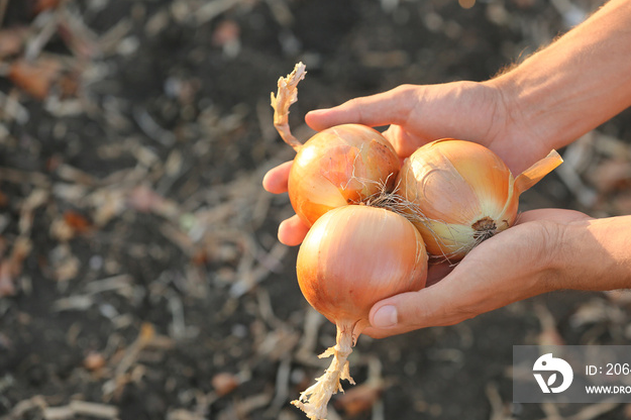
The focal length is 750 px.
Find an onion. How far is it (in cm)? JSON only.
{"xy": [354, 282], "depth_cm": 44.3}
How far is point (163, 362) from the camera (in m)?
0.612
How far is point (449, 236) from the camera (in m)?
0.488
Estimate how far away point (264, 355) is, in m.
0.628
